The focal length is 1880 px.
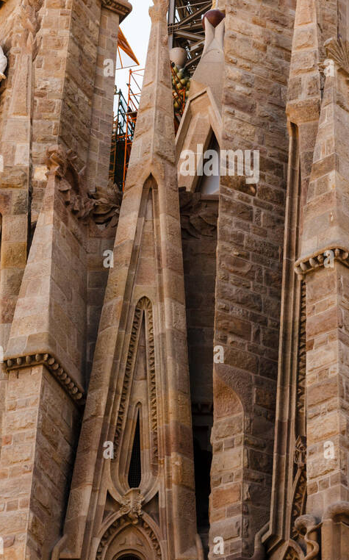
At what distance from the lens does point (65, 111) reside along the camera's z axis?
79.4 ft

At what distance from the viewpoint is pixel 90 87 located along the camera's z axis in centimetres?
2512

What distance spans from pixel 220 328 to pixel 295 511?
262 centimetres

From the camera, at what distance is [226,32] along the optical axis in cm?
2338

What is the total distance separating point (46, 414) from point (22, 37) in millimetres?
5680

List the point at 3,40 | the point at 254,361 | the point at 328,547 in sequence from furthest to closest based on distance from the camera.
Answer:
the point at 3,40, the point at 254,361, the point at 328,547

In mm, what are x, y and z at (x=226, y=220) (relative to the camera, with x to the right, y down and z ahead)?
(601, -689, 21607)

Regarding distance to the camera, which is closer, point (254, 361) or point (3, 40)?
point (254, 361)

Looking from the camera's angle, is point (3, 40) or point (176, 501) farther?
point (3, 40)

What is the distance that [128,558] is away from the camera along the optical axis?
65.7 ft

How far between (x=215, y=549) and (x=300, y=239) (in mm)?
3362

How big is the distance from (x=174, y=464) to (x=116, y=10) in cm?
844

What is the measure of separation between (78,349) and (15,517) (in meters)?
2.57

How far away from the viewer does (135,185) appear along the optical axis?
22.1 meters

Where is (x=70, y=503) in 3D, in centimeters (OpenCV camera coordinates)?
(-111, 238, 2015)

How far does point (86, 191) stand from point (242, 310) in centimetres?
294

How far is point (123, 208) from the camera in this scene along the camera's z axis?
2207 centimetres

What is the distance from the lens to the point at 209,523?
20.4 metres

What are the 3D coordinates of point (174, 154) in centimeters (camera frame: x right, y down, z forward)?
(0, -150, 2238)

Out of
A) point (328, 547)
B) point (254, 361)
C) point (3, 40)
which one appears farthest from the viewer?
point (3, 40)

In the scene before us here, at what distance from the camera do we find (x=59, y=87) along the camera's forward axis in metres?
24.2

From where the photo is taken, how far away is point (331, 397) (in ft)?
59.8

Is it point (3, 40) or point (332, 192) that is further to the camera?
point (3, 40)
